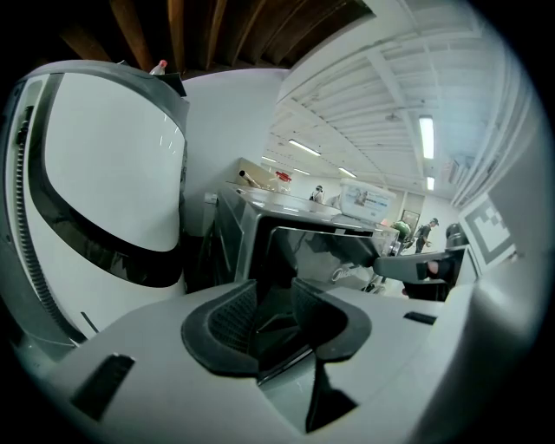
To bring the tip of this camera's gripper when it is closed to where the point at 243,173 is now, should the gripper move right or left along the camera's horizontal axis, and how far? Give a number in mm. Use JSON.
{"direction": "left", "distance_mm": 188}

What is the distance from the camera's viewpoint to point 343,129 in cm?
245.4

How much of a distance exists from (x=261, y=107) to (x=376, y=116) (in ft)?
6.564

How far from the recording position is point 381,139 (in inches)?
85.69

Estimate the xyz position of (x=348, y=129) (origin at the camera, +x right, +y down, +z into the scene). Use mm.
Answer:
(1618, -1976, 2379)

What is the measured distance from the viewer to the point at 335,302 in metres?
0.067

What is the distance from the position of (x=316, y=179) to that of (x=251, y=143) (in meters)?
5.358

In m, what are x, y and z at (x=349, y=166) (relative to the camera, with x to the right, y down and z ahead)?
(2.845, -2.019, 4.503)

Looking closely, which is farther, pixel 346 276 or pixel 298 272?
pixel 346 276

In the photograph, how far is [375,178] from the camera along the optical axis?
454.8 cm

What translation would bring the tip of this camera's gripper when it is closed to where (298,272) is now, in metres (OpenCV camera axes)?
(0.014, 0.000, 0.010)

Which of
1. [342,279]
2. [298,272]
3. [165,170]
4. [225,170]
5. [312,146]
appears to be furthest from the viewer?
[312,146]

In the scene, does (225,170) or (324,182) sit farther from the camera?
(324,182)

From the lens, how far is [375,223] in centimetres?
31.7

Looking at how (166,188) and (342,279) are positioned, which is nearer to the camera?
(342,279)

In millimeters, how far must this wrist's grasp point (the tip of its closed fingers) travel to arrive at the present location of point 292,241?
34

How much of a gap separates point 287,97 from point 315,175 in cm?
471.0

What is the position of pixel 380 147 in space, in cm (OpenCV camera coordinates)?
(261.5, -175.8, 252.9)

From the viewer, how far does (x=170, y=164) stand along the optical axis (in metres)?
0.225

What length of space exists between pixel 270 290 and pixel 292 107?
2898mm

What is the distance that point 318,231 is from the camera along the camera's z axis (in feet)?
0.418

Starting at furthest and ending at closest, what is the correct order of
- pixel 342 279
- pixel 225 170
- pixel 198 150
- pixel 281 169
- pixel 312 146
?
pixel 281 169, pixel 312 146, pixel 225 170, pixel 198 150, pixel 342 279

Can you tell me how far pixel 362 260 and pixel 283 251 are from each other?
0.117m

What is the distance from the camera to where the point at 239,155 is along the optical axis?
141.4 centimetres

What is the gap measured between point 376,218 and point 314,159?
16.931 ft

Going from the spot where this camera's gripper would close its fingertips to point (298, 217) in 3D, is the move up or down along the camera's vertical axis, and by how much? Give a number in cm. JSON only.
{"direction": "up", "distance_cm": 5.4}

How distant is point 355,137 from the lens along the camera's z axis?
2.576 metres
